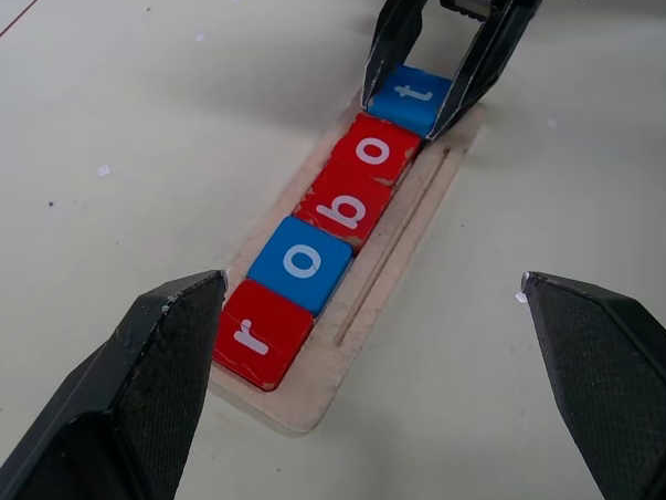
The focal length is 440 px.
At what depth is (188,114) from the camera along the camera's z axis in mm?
205

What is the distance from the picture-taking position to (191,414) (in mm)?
80

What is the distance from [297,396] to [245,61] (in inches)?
6.50

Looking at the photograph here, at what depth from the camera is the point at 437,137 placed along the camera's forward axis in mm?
193

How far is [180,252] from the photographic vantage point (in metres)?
0.174

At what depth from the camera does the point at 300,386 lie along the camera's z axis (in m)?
0.150

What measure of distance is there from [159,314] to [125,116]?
0.546 ft

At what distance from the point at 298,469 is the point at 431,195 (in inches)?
4.64

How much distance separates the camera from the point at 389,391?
0.151 m

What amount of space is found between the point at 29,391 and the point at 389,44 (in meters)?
0.194

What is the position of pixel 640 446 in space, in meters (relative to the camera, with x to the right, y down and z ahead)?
(0.045, 0.029, 0.063)

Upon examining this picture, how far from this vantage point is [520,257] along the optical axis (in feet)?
0.574

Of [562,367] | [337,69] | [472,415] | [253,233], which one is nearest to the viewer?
[562,367]

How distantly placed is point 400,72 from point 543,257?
0.102 meters

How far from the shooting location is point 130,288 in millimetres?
167

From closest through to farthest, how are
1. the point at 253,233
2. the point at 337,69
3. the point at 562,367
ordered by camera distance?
the point at 562,367, the point at 253,233, the point at 337,69

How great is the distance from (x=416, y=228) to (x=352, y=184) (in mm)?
32

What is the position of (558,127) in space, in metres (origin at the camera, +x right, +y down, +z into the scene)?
(0.106, -0.058, 0.204)

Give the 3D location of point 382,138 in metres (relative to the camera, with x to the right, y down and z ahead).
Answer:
(0.022, -0.048, 0.190)

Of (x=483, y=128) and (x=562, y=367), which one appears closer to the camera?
(x=562, y=367)

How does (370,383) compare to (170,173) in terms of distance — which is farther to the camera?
(170,173)

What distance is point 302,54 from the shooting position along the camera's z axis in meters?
0.223
